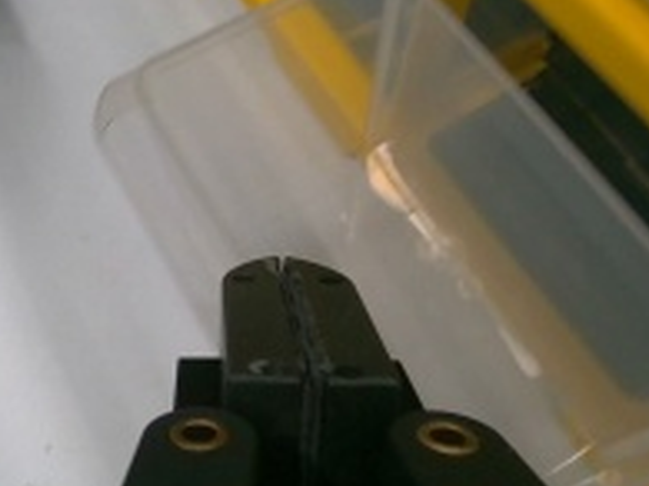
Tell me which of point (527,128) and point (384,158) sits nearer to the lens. point (527,128)
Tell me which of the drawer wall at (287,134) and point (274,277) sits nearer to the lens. point (274,277)
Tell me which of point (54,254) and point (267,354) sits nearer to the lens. point (267,354)
